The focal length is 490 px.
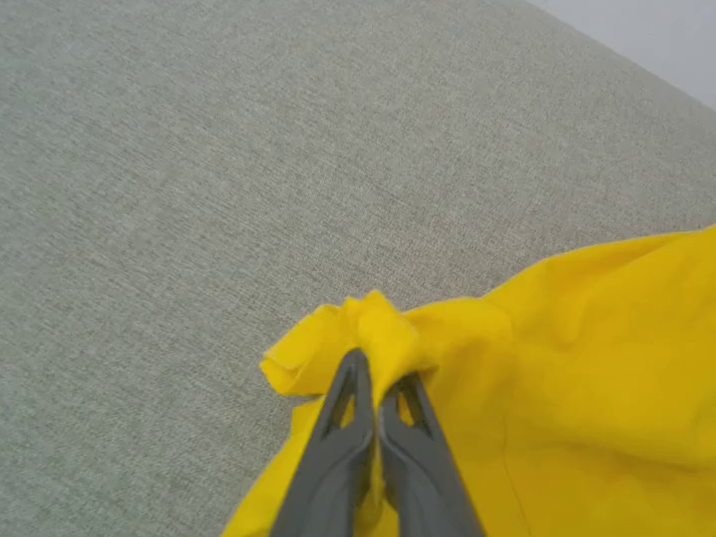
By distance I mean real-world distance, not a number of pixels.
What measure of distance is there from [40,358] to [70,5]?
0.570ft

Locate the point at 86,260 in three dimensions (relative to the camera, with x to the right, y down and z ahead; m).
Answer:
(-0.090, -0.002, 0.170)

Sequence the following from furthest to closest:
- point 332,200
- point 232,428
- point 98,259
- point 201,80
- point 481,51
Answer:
point 481,51
point 201,80
point 332,200
point 98,259
point 232,428

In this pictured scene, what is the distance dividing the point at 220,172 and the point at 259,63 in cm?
6.9

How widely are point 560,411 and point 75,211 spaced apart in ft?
0.575

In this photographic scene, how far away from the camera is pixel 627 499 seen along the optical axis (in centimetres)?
14.4

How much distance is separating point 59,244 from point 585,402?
0.589 ft

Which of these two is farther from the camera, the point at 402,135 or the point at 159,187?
the point at 402,135

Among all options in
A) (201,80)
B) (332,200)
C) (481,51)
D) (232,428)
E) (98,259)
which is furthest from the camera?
(481,51)

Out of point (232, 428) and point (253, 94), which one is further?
point (253, 94)

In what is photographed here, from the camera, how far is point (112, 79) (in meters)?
0.212

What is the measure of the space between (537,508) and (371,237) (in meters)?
0.108

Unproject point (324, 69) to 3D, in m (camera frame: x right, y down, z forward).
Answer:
(-0.016, -0.093, 0.240)

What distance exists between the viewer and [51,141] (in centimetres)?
19.1

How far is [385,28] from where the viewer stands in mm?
274

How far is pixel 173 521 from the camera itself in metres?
0.137

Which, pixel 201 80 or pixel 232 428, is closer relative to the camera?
pixel 232 428

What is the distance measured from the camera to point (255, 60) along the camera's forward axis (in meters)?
0.234

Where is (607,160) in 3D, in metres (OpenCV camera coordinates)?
(0.127, -0.055, 0.246)

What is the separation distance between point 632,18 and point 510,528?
0.500m

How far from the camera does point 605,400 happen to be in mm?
152

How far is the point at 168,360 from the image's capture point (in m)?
0.157

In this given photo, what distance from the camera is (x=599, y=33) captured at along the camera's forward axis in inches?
19.05
